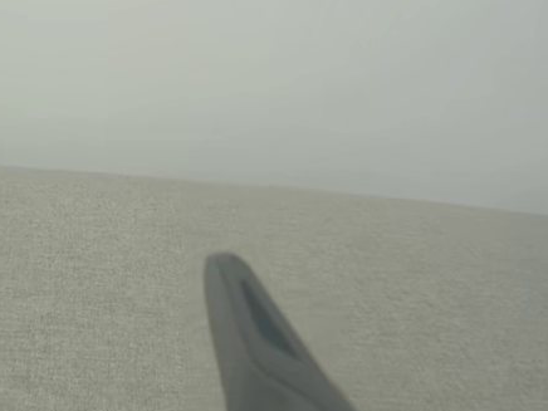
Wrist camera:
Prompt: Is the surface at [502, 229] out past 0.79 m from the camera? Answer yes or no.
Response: no

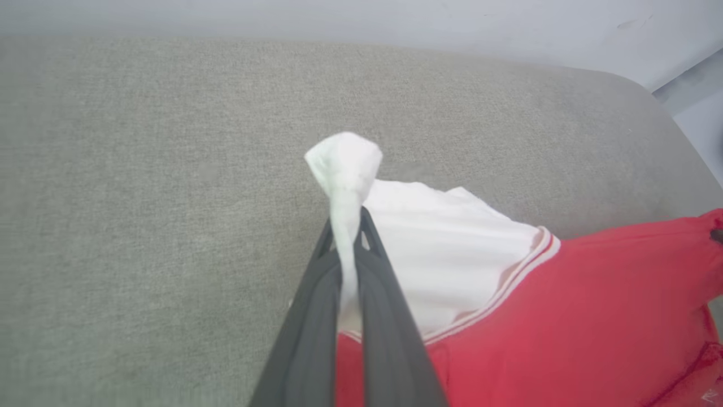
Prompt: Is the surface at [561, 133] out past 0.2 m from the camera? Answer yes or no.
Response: yes

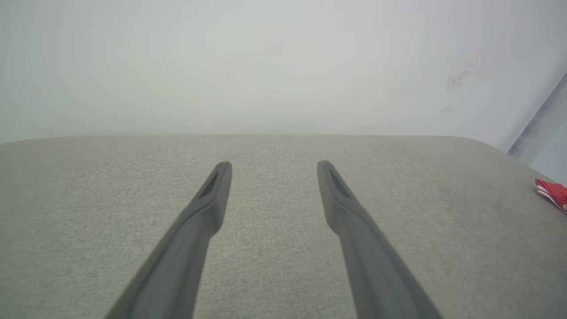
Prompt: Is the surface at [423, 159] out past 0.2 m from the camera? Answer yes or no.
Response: yes

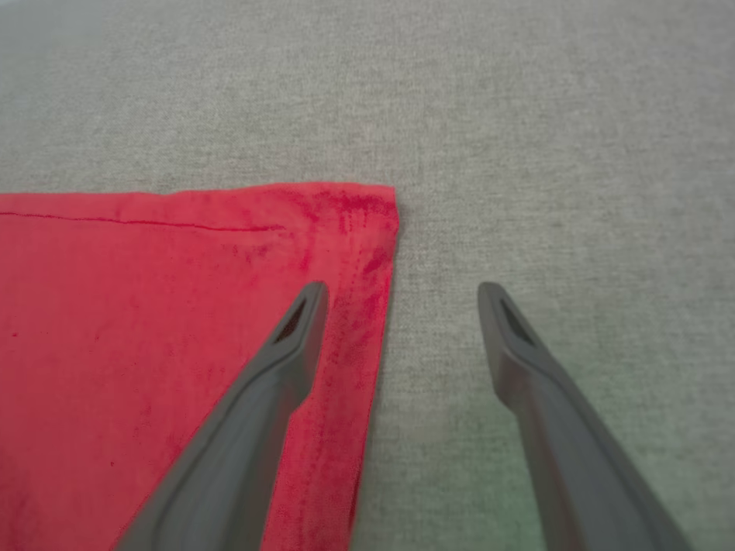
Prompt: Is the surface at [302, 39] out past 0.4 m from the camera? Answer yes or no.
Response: no

